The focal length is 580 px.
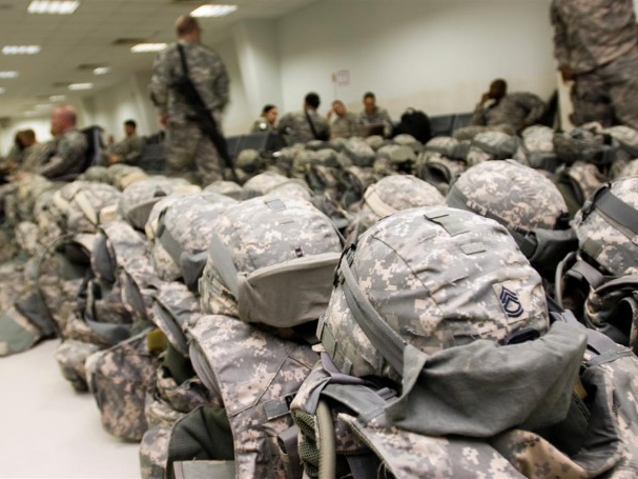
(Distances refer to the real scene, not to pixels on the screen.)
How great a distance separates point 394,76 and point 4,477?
26.4 ft

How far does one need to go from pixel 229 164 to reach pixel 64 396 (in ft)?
8.74

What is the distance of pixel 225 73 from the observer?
5.09 m

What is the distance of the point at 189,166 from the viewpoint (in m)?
5.21

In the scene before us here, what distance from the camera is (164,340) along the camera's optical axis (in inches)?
92.0

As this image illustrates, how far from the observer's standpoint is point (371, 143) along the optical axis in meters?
5.85

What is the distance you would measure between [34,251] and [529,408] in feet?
15.5

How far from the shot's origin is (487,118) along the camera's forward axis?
22.6 ft

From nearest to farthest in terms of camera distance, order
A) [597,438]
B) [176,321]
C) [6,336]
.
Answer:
1. [597,438]
2. [176,321]
3. [6,336]

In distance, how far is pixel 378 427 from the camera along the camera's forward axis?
0.96 metres

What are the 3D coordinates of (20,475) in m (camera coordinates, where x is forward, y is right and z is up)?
(2.43, -1.24, -0.98)

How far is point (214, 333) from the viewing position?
1.61 meters

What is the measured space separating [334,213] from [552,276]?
105 cm

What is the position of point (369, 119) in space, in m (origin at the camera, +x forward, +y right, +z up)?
(8.40, 0.73, 1.74)

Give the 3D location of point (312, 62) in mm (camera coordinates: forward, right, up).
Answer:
(10611, -115, 3234)

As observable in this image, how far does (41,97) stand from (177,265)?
18076 mm

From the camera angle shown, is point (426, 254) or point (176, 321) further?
point (176, 321)

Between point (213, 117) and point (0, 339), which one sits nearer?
point (0, 339)

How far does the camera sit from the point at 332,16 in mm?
9896

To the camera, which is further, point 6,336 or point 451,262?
point 6,336

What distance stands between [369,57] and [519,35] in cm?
288

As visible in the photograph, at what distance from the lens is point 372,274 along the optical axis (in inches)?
44.4

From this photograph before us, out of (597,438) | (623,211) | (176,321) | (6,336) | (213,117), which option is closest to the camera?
(597,438)
